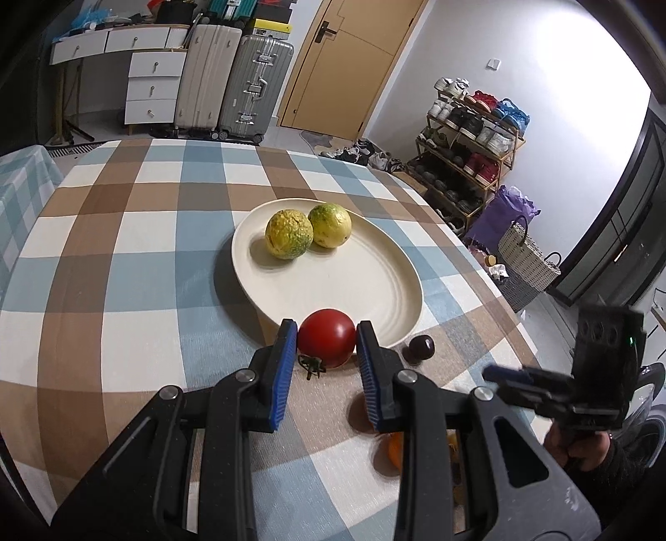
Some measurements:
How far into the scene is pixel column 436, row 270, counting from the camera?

38.3cm.

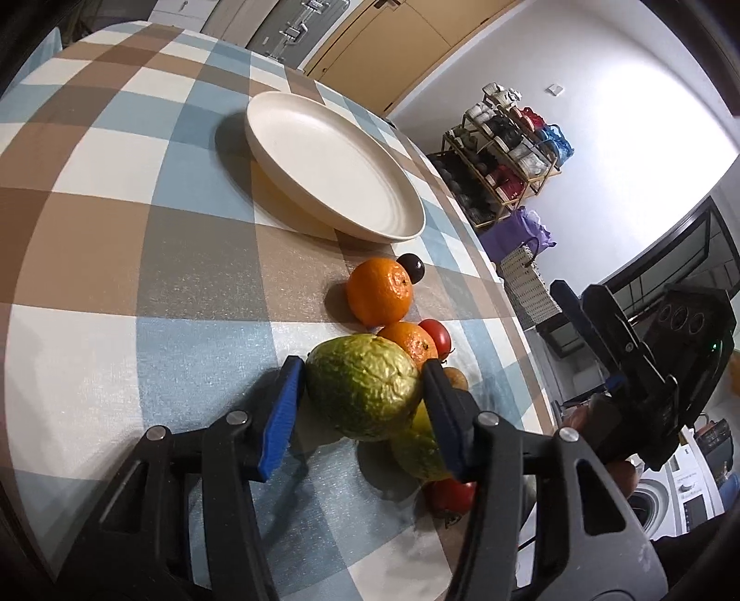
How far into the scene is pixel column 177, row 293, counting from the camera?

11.1cm.

